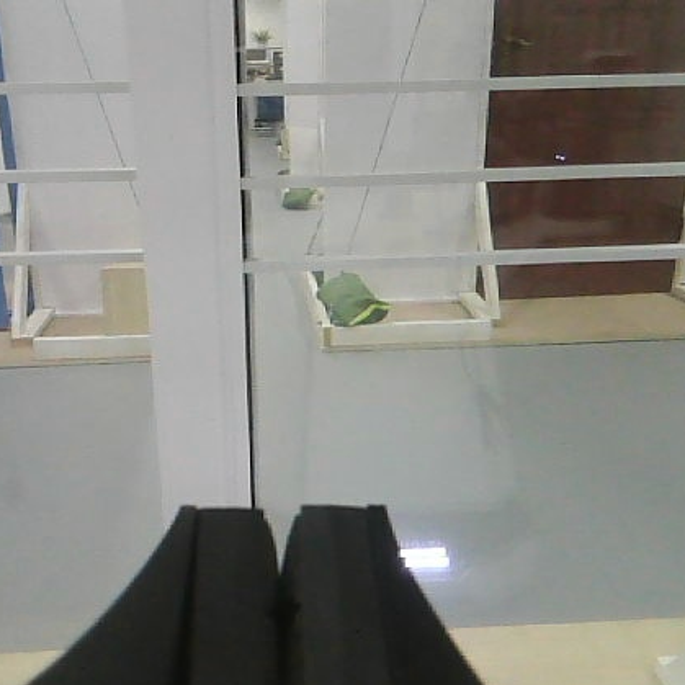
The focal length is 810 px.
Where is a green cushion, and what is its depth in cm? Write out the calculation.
Position in the image: (349, 301)
Endpoints: (325, 280), (370, 323)
Size in the image = sqrt((370 - 325)^2 + (323 - 280)^2) = 62 px
True size: about 4.9 cm
Depth = focal length * true size / size in the image = 810 * 4.9 / 62 = 64.0 cm
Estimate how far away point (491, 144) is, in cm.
57.3
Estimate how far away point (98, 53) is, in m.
0.539
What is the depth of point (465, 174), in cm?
57.5
